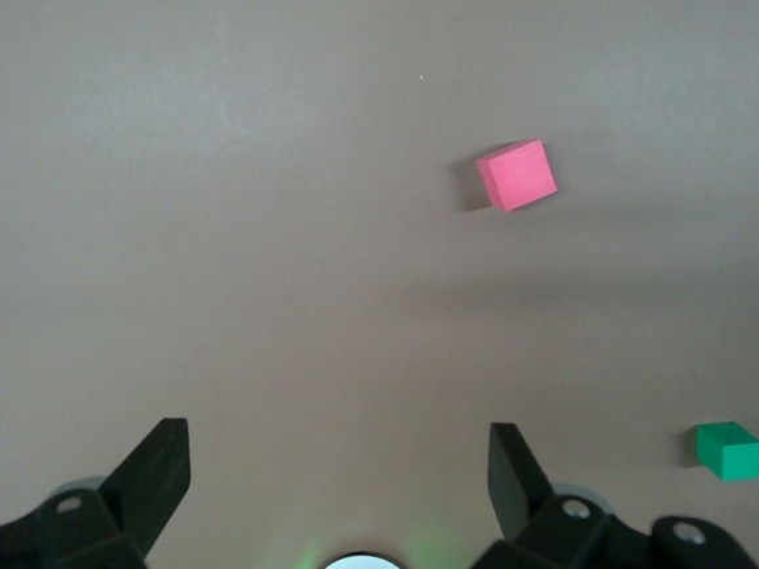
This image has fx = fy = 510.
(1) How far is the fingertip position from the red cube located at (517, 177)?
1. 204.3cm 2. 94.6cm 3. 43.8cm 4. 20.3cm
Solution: 3
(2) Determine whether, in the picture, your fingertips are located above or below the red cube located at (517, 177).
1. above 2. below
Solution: 2
